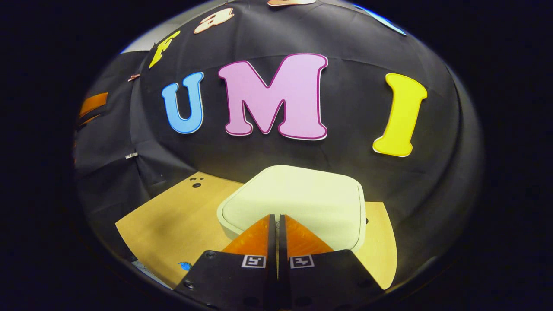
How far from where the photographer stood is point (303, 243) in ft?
0.29

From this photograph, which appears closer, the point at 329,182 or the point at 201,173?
the point at 329,182

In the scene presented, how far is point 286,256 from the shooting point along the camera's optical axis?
7.2cm

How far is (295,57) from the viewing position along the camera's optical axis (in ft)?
0.89

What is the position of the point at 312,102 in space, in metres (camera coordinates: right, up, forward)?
(0.096, 0.176, 0.336)

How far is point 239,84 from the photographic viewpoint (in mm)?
362

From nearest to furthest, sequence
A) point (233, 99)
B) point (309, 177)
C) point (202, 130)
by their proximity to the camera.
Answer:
point (309, 177), point (233, 99), point (202, 130)

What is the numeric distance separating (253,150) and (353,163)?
1.158 feet

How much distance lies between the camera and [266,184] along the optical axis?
25.4 cm

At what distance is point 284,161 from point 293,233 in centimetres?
39.1

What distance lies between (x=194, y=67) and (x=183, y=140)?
41.0 cm

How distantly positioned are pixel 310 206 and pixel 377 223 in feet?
1.49

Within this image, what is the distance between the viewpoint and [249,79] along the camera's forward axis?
0.34 metres

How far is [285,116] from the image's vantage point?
1.257 ft

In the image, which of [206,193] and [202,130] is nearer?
[202,130]

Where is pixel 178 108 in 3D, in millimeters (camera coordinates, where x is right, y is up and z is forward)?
(-446, 268, 468)

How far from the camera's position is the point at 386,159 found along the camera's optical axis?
13.82 inches

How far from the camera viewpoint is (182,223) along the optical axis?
433 millimetres

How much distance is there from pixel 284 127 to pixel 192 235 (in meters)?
0.56

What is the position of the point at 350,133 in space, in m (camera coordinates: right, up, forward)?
(0.211, 0.087, 0.353)

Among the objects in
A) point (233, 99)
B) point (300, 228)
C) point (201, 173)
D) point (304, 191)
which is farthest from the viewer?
point (201, 173)

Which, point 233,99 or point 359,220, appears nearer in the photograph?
point 359,220

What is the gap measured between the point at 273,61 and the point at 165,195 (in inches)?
34.45
